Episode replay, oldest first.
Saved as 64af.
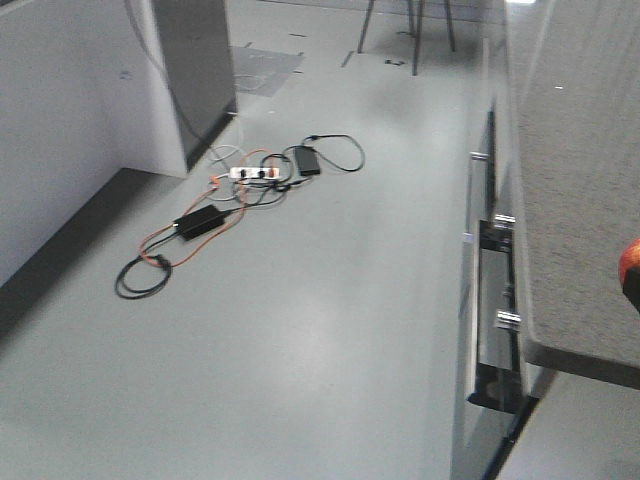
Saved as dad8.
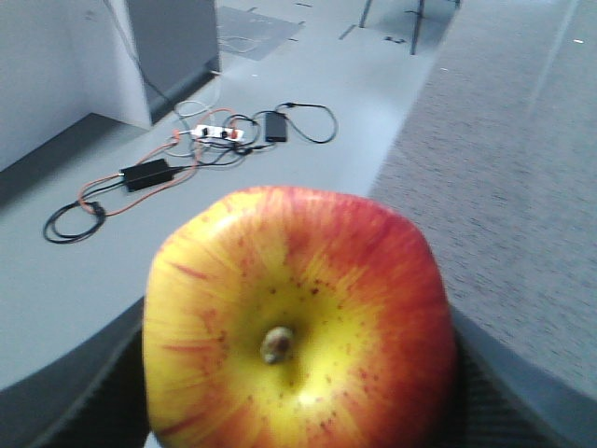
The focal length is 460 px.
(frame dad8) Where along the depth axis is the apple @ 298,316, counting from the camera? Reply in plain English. Depth: 0.09 metres.
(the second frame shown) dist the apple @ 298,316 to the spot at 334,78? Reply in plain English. It comes to 2.52 metres.
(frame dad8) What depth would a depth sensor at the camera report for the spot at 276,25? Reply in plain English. The depth is 2.98 metres.
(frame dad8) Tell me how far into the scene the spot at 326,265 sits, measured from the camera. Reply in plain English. Around 0.09 metres.
